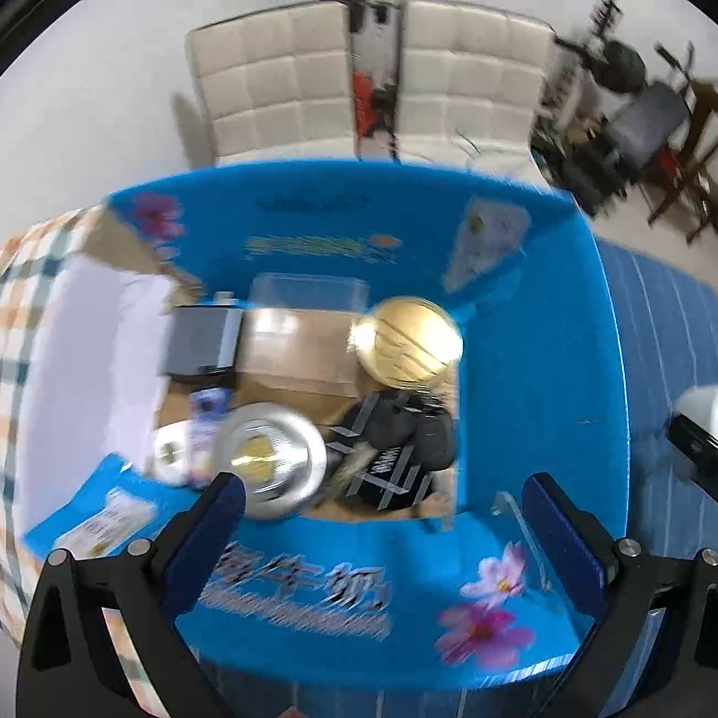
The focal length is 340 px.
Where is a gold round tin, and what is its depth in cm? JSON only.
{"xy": [407, 343], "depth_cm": 21.3}
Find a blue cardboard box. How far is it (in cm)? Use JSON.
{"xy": [540, 354], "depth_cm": 17.9}
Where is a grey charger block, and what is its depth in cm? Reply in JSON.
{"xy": [203, 343], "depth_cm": 21.0}
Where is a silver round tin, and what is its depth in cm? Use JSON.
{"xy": [272, 459], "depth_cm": 17.2}
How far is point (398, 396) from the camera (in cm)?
20.4
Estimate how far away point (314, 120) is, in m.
0.684
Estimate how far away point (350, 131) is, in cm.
72.7
